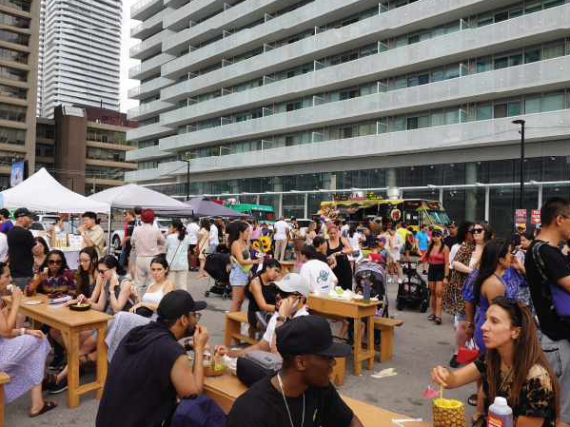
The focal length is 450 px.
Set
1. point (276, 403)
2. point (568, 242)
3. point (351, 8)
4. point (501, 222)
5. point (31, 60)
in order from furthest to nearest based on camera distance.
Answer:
point (31, 60) → point (351, 8) → point (501, 222) → point (568, 242) → point (276, 403)

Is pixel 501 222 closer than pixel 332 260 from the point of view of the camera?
No

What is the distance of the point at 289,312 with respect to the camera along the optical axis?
17.0 ft

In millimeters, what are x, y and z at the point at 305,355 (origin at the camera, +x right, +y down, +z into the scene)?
(100, 685, 2174)

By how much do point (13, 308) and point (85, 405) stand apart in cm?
133

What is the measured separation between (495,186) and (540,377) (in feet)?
91.9

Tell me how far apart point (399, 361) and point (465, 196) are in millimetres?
25060

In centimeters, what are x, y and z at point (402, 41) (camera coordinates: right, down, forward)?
(828, -1208, 3205)

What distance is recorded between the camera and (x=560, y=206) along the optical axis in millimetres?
3674

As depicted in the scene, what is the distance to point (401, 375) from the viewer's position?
20.1 ft

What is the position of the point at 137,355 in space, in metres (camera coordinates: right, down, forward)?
(-0.92, 0.88, 2.79)

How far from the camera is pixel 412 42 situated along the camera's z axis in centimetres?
3157

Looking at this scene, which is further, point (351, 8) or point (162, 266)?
point (351, 8)

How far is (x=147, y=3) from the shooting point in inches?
2173

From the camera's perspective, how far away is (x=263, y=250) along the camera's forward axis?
40.6 ft

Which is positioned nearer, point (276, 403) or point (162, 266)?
point (276, 403)

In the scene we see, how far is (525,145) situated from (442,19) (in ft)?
32.4

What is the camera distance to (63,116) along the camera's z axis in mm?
73226

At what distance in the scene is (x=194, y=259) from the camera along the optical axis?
15.4 meters

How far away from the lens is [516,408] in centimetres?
269

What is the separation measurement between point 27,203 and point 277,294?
10.9 meters

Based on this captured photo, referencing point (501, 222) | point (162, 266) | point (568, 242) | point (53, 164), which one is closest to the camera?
point (568, 242)

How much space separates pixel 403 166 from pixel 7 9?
178 feet
